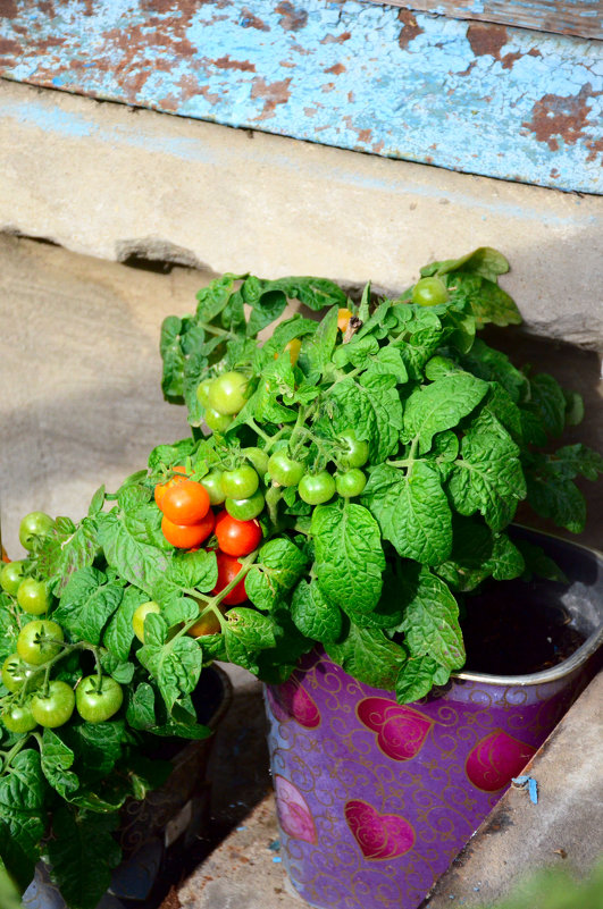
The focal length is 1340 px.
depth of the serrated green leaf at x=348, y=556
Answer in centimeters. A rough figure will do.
That's 60cm.
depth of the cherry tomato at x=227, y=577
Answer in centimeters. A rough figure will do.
That's 64cm.
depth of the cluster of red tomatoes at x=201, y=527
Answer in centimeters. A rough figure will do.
That's 62cm.
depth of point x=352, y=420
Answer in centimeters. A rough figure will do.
That's 61cm.
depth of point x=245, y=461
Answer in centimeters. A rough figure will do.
That's 62cm.
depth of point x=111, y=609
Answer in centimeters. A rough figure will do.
That's 66cm.
